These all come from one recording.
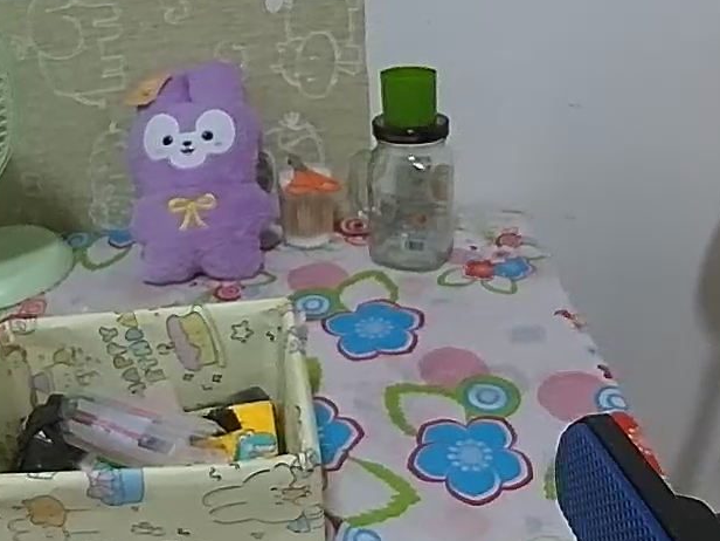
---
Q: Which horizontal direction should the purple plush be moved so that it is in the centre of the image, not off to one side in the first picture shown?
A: right
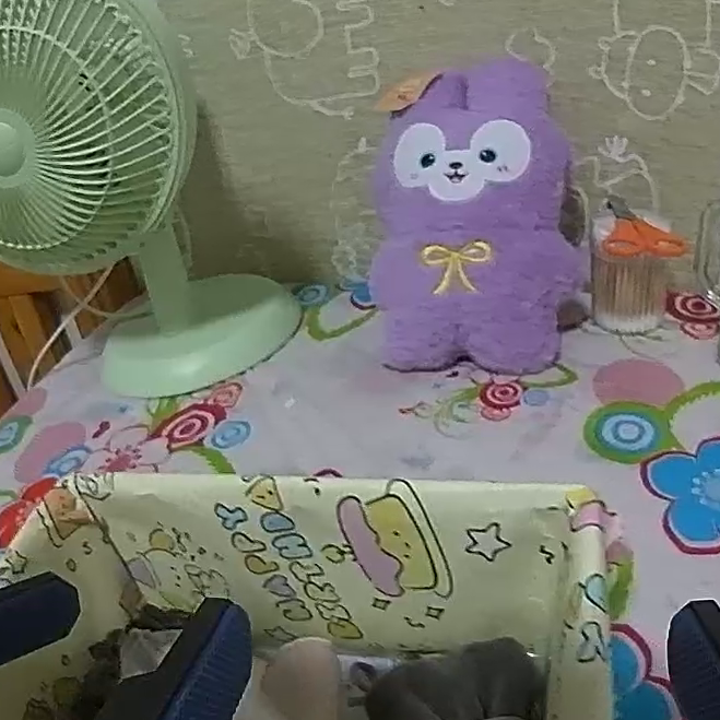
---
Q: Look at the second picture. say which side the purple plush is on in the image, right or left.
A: right
